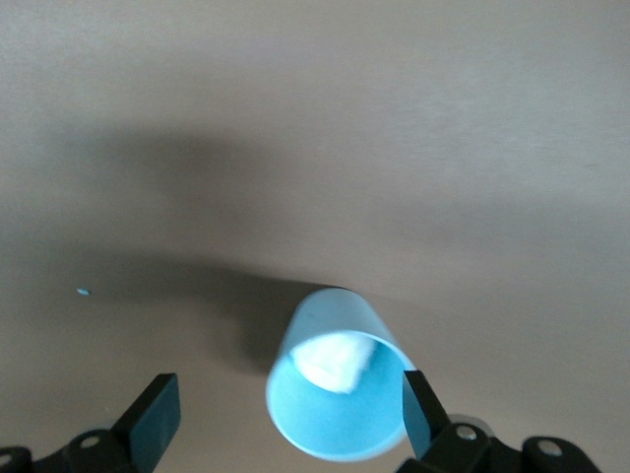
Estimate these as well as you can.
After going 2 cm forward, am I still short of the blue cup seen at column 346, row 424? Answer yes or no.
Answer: Yes.
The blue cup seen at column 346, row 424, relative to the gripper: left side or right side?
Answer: Right.
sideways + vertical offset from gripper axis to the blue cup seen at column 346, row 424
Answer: 2.8 cm to the right / 5.3 cm down.
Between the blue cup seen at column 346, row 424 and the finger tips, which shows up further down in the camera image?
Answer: The blue cup seen at column 346, row 424.
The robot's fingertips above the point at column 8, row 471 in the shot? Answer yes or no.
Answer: Yes.
